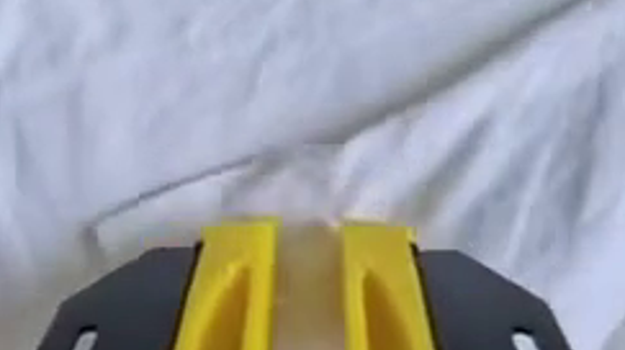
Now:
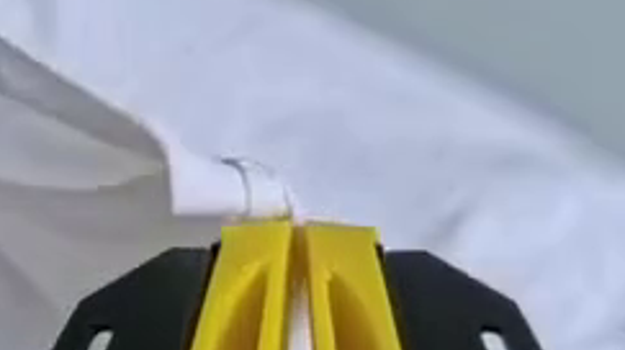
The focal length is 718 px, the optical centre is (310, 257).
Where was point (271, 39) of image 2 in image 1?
out of view
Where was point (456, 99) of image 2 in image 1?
out of view
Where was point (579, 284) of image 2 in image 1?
out of view
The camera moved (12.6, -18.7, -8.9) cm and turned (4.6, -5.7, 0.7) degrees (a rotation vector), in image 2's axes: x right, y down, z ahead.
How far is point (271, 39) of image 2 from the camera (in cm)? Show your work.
In image 1: out of view, so can't triangulate
Depth by eye ≈ 49.8 cm
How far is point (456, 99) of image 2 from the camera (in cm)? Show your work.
In image 1: out of view, so can't triangulate
Depth by eye ≈ 45.9 cm
